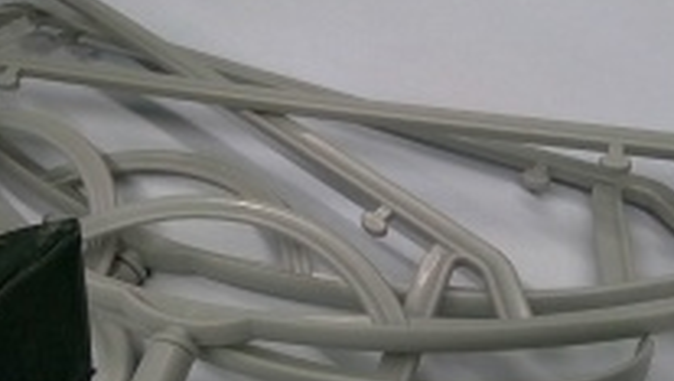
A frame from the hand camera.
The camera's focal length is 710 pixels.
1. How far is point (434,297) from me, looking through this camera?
It's roughly 21.2 centimeters from the lens.
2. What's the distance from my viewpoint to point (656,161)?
Maybe 27.2 centimeters.
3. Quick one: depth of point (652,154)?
About 25.1 centimeters.
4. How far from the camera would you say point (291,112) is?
27.8 centimeters.
